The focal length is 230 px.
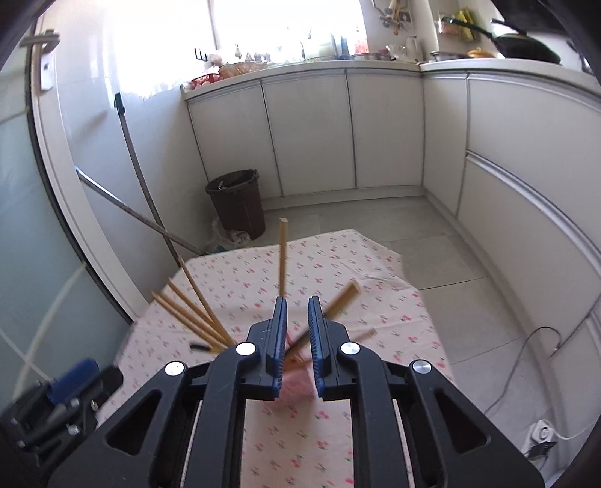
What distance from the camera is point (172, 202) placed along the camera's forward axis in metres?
0.860

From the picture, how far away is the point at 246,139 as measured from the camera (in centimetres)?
105.5

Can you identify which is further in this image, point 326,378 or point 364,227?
point 364,227

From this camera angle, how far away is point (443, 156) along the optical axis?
86.0 centimetres

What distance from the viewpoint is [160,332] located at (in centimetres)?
40.5

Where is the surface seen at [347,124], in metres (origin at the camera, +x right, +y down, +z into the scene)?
(0.249, -0.603, 0.996)

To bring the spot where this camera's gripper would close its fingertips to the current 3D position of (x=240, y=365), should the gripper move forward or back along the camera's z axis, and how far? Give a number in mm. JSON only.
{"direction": "back", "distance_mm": 61}

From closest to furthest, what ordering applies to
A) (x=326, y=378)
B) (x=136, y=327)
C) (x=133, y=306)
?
(x=326, y=378) → (x=136, y=327) → (x=133, y=306)

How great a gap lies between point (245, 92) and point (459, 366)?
4.449 feet

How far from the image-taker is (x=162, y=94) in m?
0.719

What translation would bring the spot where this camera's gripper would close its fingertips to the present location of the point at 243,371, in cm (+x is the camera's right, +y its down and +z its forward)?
(-1.9, 0.5, -6.1)

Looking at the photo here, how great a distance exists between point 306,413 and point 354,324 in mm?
171

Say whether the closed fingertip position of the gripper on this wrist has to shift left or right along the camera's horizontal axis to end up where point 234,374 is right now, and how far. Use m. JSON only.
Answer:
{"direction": "left", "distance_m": 0.020}

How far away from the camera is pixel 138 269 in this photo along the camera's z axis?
0.629m

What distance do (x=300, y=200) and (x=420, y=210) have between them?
67.1 cm

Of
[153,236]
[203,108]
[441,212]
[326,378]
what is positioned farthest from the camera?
[441,212]

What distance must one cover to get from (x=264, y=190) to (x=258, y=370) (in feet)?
4.030

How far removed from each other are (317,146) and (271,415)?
1.108m

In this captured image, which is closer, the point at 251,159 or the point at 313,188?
the point at 251,159

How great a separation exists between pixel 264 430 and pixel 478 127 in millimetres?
1020

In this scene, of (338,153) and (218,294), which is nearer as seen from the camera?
(218,294)

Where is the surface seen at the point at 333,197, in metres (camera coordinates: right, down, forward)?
(0.206, -0.284, 1.261)

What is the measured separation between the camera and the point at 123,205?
1.584ft

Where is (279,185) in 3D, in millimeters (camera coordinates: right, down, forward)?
(-92, -338, 1213)

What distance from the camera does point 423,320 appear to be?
34.7 cm

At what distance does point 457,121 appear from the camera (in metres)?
0.664

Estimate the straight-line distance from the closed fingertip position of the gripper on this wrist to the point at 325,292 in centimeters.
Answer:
31.1
